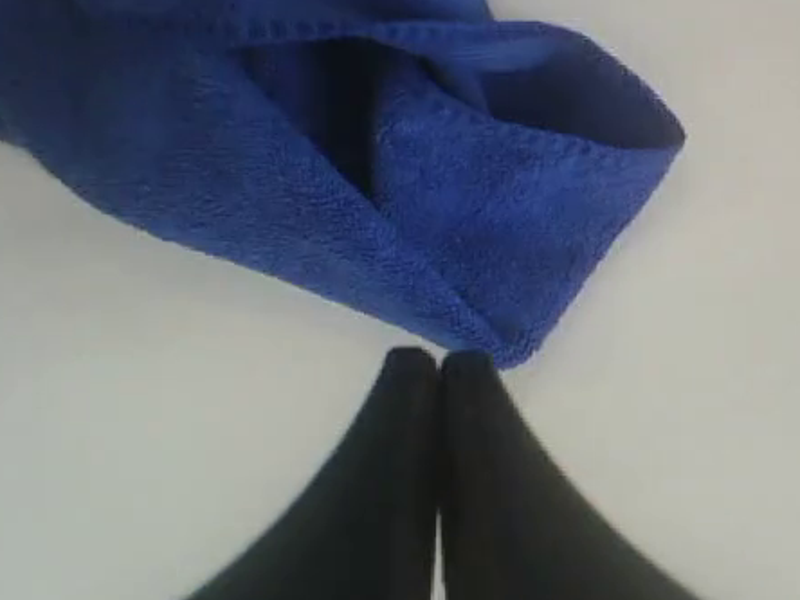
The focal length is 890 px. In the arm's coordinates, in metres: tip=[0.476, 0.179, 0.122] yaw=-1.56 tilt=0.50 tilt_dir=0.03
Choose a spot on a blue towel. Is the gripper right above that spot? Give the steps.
Blue towel: pixel (357, 98)
Going straight down, the gripper lands at: (425, 367)
Offset right in the picture ≈ -0.020 m
Offset up in the picture ≈ 0.070 m
Picture right, in the arm's axes = (cos(yaw), sin(yaw)) = (cos(-1.56), sin(-1.56)) = (0.011, -1.000)
Picture up, in the arm's axes = (-sin(yaw), cos(yaw)) = (1.000, 0.011)
Move = offset right × picture right + offset up × picture up = -0.020 × (0.011, -1.000) + 0.070 × (1.000, 0.011) = (0.070, 0.021) m
Goal = tip + move = (0.476, 0.179) + (0.070, 0.021) = (0.546, 0.200) m
Distance to move = √(0.070² + 0.021²) = 0.073 m
Lined up (within 0.02 m)? 0.073 ≥ 0.02, so no
